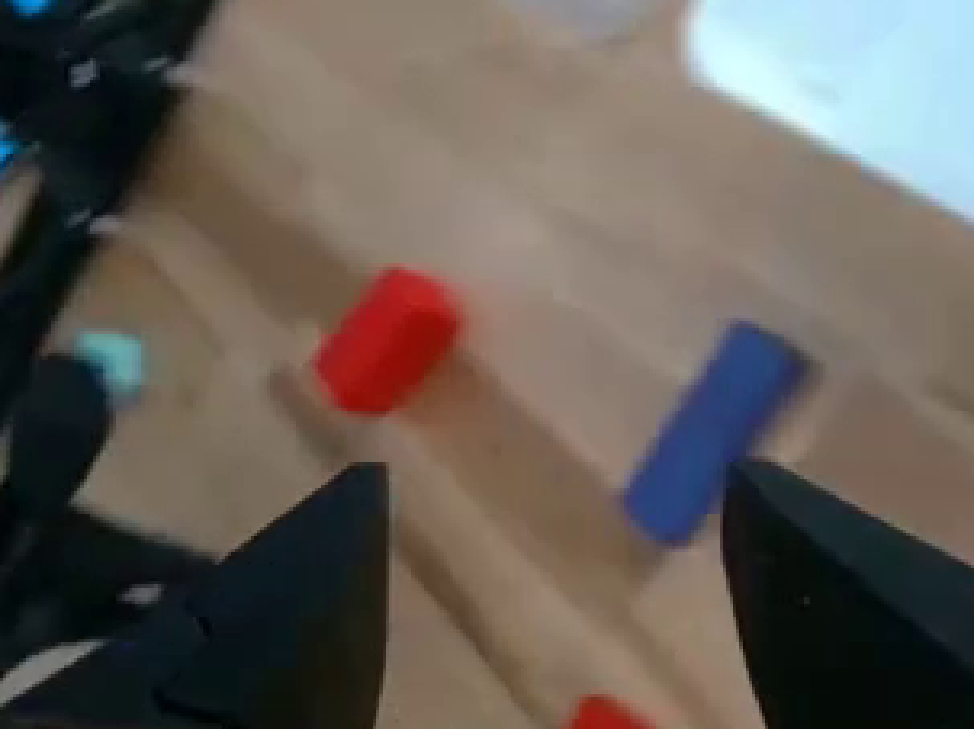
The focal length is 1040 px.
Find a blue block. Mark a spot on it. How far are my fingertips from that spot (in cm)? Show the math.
Where the fingertips would meet: pixel (569, 500), depth ≈ 10.9 cm
Blue block: pixel (753, 374), depth ≈ 33.3 cm
Ahead = object depth - fingertip depth = 33.3 - 10.9 = 22.4 cm
Right of the fingertips ≈ 8.1 cm
Down from the fingertips ≈ -0.2 cm
Straight-line distance = √(ahead² + right² + down²) = √(22.4² + 8.1² + (-0.2)²) = 23.8 cm
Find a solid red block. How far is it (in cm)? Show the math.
Location: (390, 342)
Edge pixels: (336, 399), (439, 284)
Size in the image = √((439 - 336)² + (399 - 284)²) = 154 px
Actual size ≈ 6.5 cm
Distance = focal length · actual size / size in the image = 1040 · 6.5 / 154 = 43.9 cm
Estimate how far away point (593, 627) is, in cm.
36.5
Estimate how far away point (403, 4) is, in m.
0.52
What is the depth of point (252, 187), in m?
0.57
